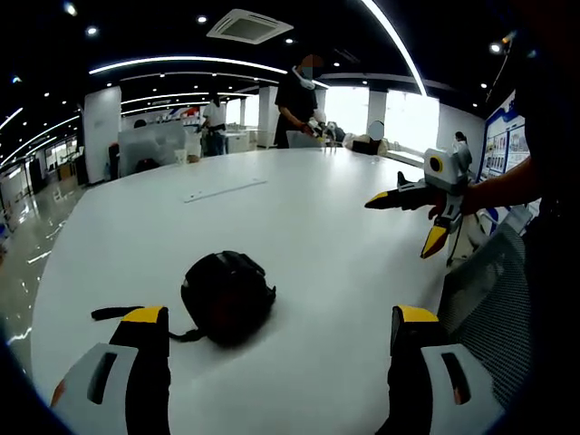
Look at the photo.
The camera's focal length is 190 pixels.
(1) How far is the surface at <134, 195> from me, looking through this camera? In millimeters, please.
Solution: 508 millimeters
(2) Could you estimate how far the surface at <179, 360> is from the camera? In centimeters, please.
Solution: 13.8 centimeters
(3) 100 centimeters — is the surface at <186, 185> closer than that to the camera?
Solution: Yes
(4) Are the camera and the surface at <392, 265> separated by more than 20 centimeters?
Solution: Yes
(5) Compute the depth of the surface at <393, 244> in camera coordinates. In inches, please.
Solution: 13.8 inches
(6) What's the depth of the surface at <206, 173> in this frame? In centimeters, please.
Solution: 72.3 centimeters
